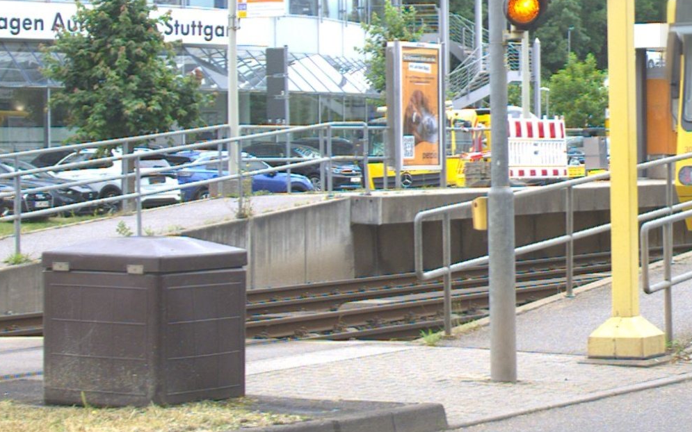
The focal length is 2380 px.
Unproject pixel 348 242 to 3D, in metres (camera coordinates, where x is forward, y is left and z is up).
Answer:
(29.17, -0.04, -0.33)

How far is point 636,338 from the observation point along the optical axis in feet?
51.0

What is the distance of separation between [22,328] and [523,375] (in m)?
6.55

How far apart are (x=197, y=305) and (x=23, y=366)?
3.58 meters

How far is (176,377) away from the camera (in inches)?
465

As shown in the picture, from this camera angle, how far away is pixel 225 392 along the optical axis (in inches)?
475

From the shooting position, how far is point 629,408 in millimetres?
13332

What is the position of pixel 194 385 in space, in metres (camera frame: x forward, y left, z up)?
(11.87, 0.75, -0.84)

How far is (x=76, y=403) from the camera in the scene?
1209cm

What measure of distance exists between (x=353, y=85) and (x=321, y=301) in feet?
169

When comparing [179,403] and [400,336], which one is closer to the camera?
[179,403]

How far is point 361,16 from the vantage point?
77.3 m

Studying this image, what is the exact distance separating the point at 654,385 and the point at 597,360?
1.39 metres

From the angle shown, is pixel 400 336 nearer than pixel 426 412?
No

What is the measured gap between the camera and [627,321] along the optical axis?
15605mm

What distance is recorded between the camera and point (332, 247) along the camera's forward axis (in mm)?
28899

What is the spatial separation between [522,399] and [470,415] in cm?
91

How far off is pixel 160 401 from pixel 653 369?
14.7 feet

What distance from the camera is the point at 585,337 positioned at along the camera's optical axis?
16875 mm

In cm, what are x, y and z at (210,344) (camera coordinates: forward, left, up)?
(1199, 68, -64)
